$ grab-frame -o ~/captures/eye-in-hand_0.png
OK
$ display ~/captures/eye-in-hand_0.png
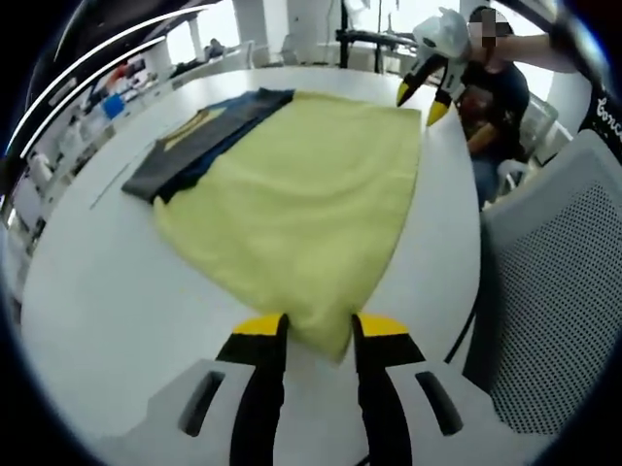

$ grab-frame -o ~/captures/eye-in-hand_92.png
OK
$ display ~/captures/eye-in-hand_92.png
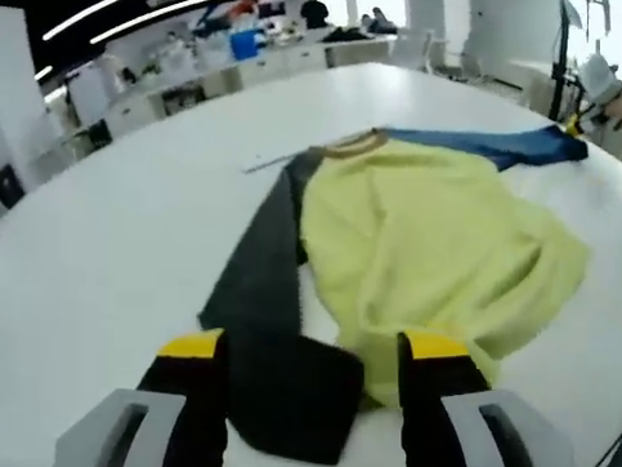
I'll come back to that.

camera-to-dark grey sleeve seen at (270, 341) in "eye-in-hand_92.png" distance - 0.18 metres
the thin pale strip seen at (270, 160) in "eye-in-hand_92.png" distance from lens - 0.41 metres
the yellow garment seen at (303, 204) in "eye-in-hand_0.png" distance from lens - 0.17 metres
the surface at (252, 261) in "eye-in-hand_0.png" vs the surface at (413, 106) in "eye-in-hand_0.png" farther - the surface at (413, 106) in "eye-in-hand_0.png"
